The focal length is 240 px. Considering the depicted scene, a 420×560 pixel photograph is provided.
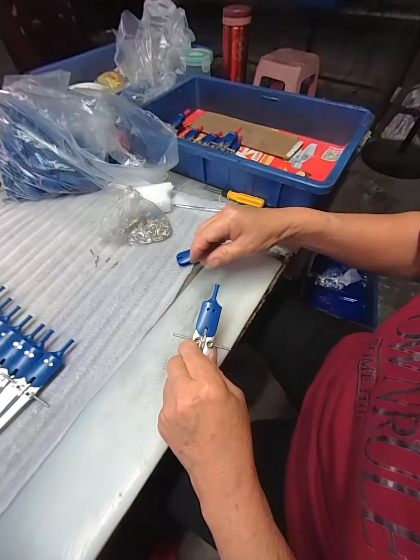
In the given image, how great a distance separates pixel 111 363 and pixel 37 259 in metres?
0.219

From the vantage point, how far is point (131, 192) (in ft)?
1.180

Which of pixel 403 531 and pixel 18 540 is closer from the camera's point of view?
pixel 403 531

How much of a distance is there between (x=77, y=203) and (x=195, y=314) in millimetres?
323

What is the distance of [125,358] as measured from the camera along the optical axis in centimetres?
27.9

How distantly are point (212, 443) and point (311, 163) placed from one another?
54.2cm

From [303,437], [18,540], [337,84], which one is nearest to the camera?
[18,540]

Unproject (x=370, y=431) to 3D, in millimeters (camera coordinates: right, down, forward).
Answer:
(125, 118, 188)

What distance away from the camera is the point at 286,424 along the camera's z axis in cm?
36.3

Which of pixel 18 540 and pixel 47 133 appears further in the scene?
pixel 47 133

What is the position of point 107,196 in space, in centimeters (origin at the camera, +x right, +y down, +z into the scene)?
(-19.5, -15.8, 45.6)

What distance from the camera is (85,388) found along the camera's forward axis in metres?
0.263

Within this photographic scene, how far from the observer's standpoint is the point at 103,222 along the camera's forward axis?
0.368 m

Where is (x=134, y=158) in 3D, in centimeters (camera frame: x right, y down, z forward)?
(-15.3, -24.4, 48.5)

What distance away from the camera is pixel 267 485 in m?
0.287

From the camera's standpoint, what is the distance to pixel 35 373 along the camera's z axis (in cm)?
26.0

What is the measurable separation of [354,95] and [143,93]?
1.994 meters

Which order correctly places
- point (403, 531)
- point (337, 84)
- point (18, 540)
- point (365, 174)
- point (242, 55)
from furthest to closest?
point (337, 84)
point (365, 174)
point (242, 55)
point (18, 540)
point (403, 531)

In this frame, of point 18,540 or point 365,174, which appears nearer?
point 18,540

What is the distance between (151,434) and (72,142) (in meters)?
0.411

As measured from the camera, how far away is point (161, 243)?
0.383 meters

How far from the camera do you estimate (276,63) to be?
1433 millimetres

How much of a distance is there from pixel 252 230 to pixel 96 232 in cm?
27.2
